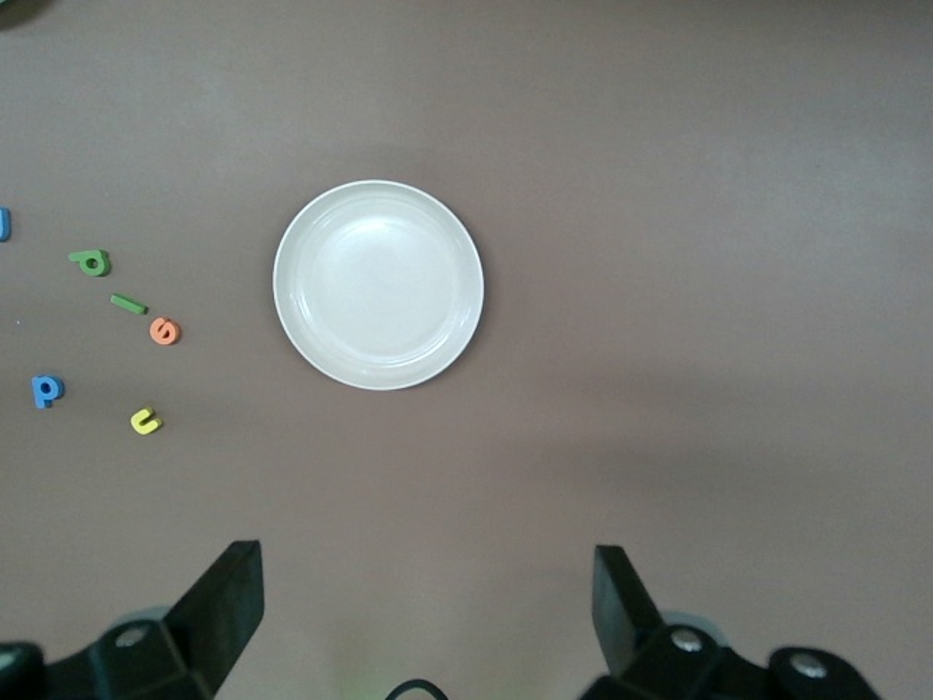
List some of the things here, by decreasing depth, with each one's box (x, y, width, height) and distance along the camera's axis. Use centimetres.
- blue letter: [32, 375, 32, 35]; 58.0 cm
- orange letter: [150, 316, 31, 30]; 56.1 cm
- white plate: [274, 181, 210, 208]; 55.2 cm

